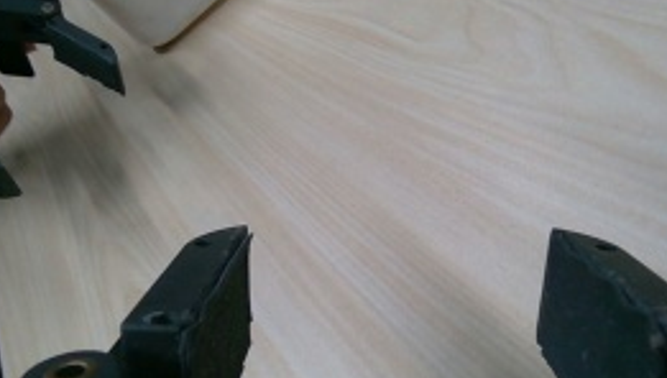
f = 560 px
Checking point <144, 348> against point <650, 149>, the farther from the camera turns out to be point <650, 149>.
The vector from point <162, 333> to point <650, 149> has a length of 14.5 centimetres.
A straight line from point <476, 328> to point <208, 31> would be 26.2 centimetres long.
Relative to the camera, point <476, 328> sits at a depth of 15.0 centimetres.
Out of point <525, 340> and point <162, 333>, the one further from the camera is point <525, 340>.
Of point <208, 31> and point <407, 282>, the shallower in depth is point <407, 282>.
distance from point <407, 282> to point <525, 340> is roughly 4.1 centimetres
